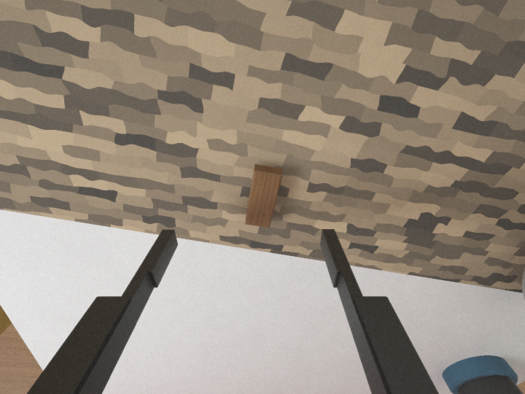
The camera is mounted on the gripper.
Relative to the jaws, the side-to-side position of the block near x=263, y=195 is 0.4 in right.
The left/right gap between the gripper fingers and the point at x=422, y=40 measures 4.2 in right.
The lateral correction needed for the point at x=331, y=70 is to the right.
